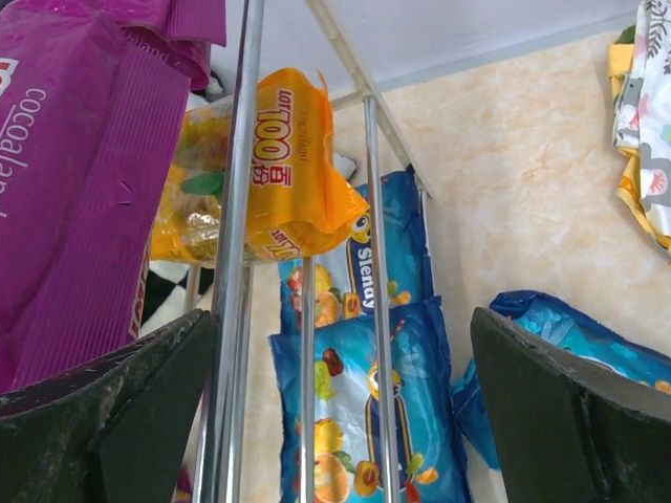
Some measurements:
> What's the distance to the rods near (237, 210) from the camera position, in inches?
Roughly 6.8 in from the viewpoint.
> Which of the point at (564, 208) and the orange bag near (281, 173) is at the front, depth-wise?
The orange bag near (281, 173) is nearer the lens.
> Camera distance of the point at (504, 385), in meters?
0.115 m.
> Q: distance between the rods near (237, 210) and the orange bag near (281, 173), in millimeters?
I get 129 mm.
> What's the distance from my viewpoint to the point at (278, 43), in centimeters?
Somewhere near 63.6 cm.
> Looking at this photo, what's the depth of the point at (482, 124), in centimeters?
That's 55.1 cm.
